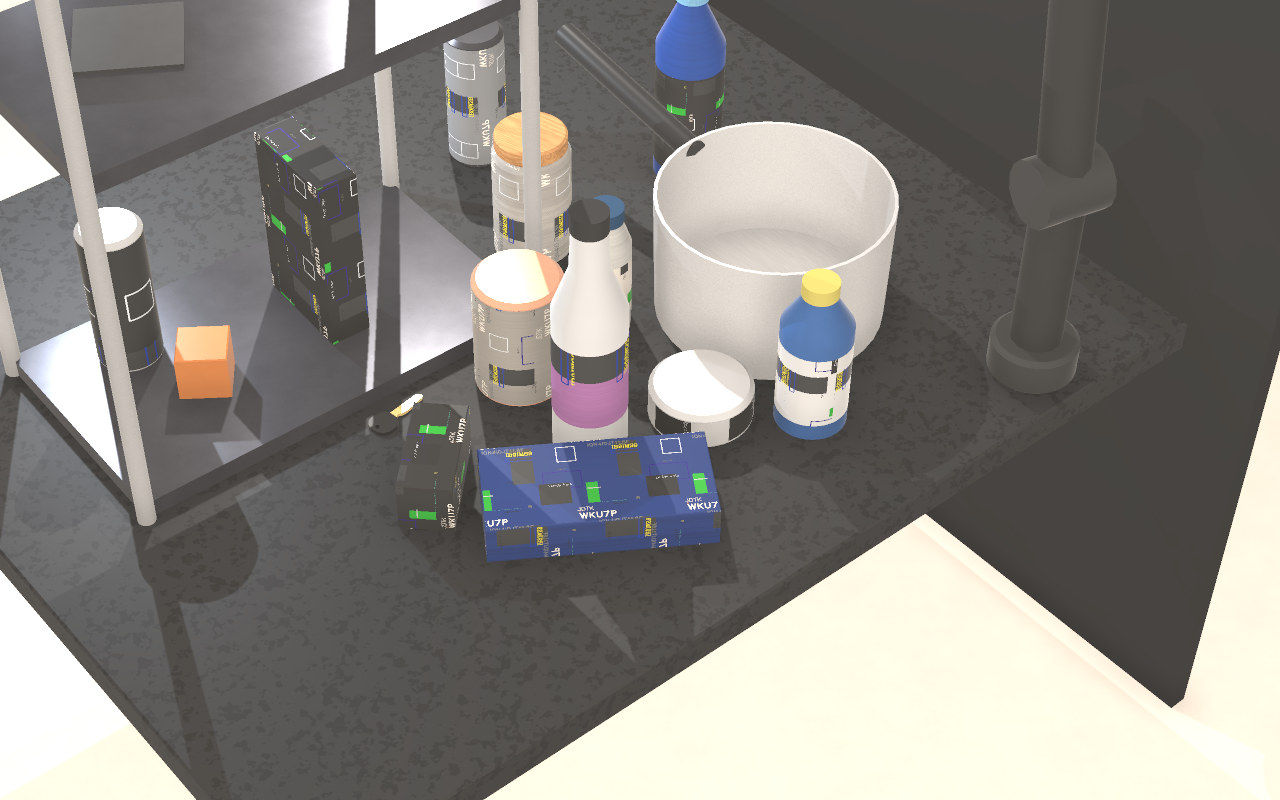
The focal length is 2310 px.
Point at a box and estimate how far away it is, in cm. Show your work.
Location: (598, 496)
Endpoints: (481, 505), (715, 486)
Apparent size = √((715 − 481)² + (505 − 486)²) = 235 px
Actual size ≈ 17.7 cm
Depth = focal length × actual size ÷ apparent size = 2310 × 17.7 ÷ 235 = 174.0 cm
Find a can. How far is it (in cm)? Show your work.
Location: (475, 92)
Endpoints: (446, 95), (505, 93)
Apparent size = √((505 − 446)² + (95 − 93)²) = 59 px
Actual size ≈ 5.2 cm
Depth = focal length × actual size ÷ apparent size = 2310 × 5.2 ÷ 59 = 203.6 cm
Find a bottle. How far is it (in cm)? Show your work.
Location: (589, 335)
Endpoints: (550, 320), (628, 320)
Apparent size = 628 − 550 = 78 px
Actual size ≈ 5.8 cm
Depth = focal length × actual size ÷ apparent size = 2310 × 5.8 ÷ 78 = 171.8 cm
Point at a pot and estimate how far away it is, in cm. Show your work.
Location: (755, 223)
Endpoints: (659, 321), (741, 124)
Apparent size = √((741 − 659)² + (321 − 124)²) = 213 px
Actual size ≈ 18.5 cm
Depth = focal length × actual size ÷ apparent size = 2310 × 18.5 ÷ 213 = 200.6 cm
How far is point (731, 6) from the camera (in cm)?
247.3
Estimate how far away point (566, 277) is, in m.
1.716
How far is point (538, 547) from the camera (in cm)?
173.5
